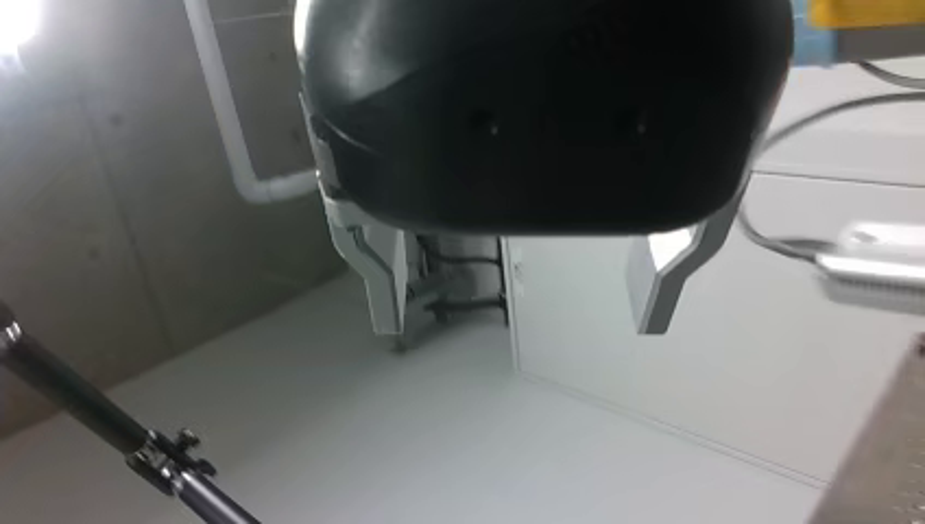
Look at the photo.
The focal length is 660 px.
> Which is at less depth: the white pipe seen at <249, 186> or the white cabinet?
The white cabinet
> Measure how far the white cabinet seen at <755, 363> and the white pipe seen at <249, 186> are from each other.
49.3 inches
